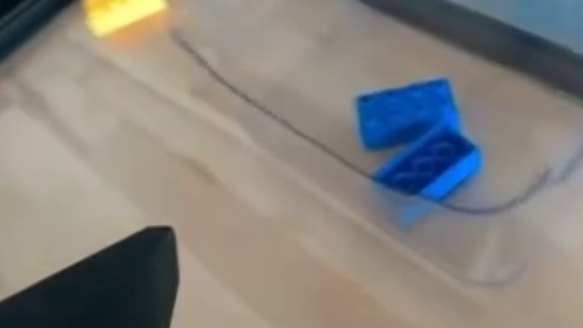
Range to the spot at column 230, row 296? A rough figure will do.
42 centimeters

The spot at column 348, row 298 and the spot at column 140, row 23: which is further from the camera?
the spot at column 140, row 23

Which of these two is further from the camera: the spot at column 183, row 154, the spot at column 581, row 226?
the spot at column 183, row 154

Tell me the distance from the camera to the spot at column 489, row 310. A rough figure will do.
37 centimeters

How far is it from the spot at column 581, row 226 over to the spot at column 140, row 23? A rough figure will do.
41 centimeters

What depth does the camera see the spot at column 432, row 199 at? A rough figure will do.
41 centimeters

